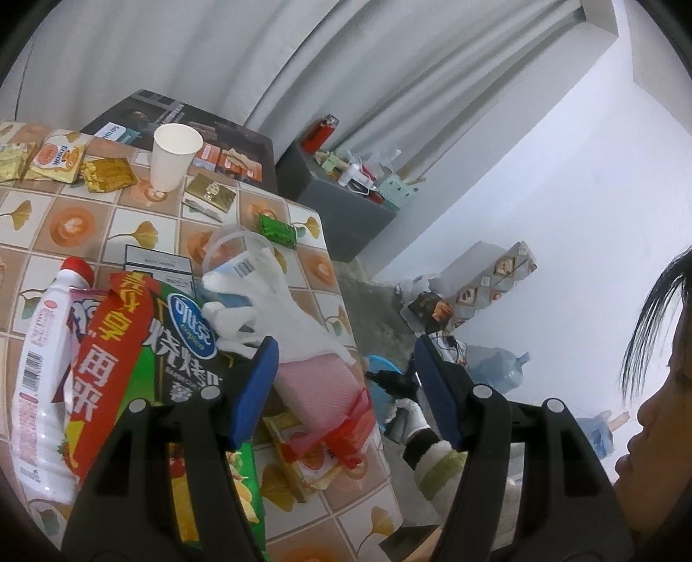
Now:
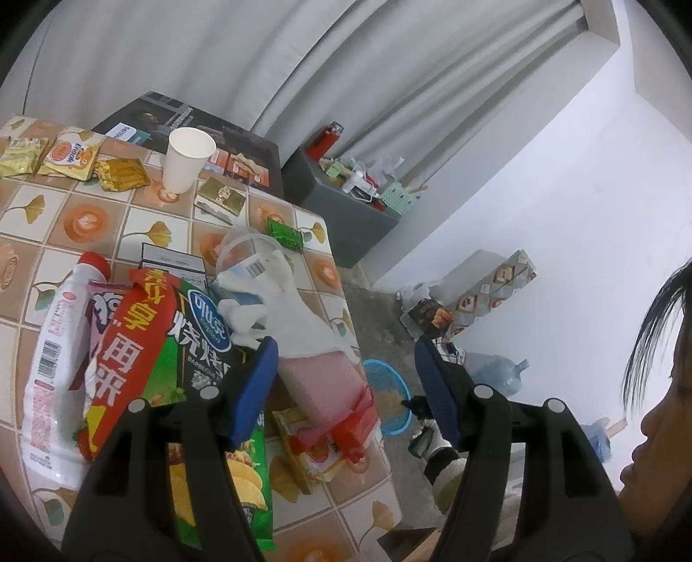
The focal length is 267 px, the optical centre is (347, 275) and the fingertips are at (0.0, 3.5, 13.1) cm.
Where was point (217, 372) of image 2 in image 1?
[199, 382]
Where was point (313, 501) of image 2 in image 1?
[309, 509]
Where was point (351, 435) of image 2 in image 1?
[346, 441]
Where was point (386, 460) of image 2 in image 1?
[384, 463]
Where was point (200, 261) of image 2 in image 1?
[187, 261]
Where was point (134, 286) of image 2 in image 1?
[110, 293]
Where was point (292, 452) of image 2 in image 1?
[285, 460]
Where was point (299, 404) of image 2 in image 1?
[292, 409]
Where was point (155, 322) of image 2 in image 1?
[130, 332]
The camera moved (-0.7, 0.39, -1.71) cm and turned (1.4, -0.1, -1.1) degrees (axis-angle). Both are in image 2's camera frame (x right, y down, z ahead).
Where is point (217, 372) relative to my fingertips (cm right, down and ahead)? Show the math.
Match in image 1: (199, 382)
Lens distortion: too large to triangulate
Estimated depth ≈ 15.2 cm
Right of the camera ≈ -8.6 cm
Down from the camera ≈ 6.4 cm
Offset = (right, down, depth) − fingertips = (-8.6, 6.4, 15.2) − (0.0, 3.5, 13.1) = (-8.6, 2.9, 2.1) cm
Between the fingers? no
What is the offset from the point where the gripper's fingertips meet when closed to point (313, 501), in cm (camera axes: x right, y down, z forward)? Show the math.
Match in image 1: (309, 509)
Lens distortion: too large to triangulate
Estimated depth ≈ 19.2 cm
Right of the camera ≈ -3.4 cm
Down from the camera ≈ 22.5 cm
Offset = (right, down, depth) − fingertips = (-3.4, 22.5, 19.2) − (0.0, 3.5, 13.1) = (-3.4, 19.0, 6.1) cm
Between the fingers? no
